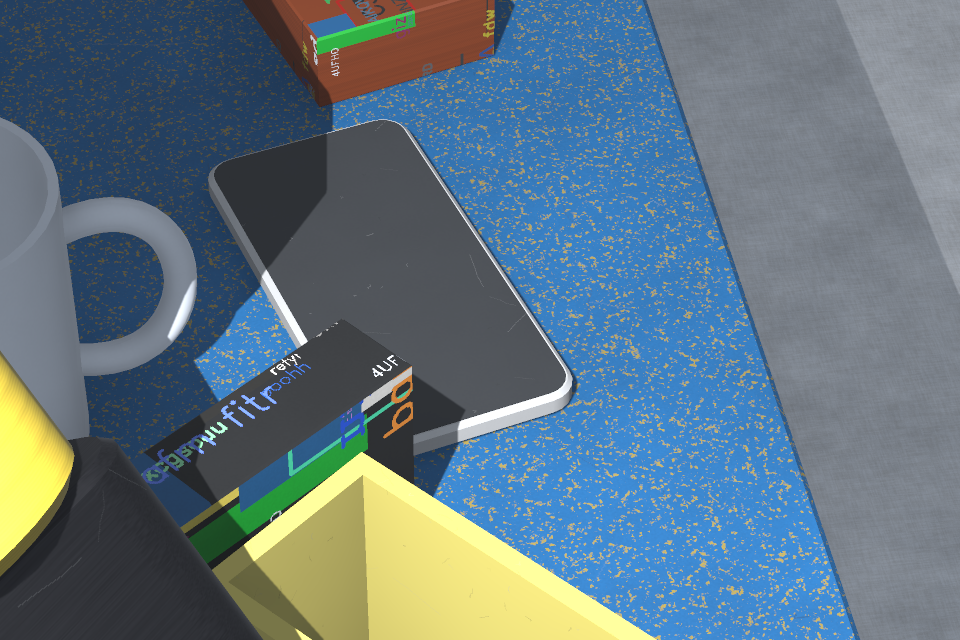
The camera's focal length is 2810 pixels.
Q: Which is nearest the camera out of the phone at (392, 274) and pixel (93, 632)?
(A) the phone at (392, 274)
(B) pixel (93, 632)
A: (B)
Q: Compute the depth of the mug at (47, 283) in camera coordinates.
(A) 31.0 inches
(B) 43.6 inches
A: (A)
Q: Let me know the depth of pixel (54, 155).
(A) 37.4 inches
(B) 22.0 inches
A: (A)
